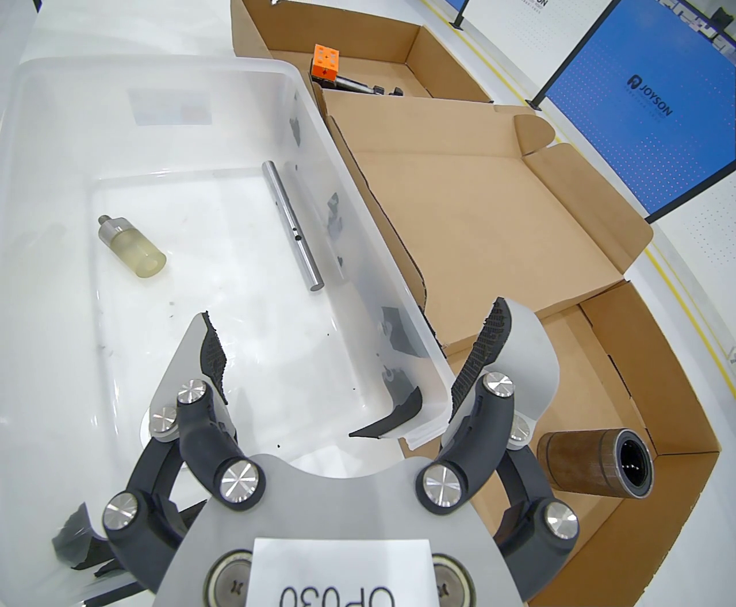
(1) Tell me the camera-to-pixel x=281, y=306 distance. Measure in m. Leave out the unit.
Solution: 0.239
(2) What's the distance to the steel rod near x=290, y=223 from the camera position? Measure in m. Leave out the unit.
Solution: 0.266
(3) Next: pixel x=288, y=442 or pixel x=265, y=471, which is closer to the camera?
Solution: pixel x=265, y=471
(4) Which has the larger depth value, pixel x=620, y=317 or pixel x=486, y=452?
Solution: pixel x=620, y=317
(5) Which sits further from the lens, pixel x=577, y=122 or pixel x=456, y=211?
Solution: pixel x=577, y=122
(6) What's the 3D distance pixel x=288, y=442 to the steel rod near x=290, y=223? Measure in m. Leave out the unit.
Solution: 0.187
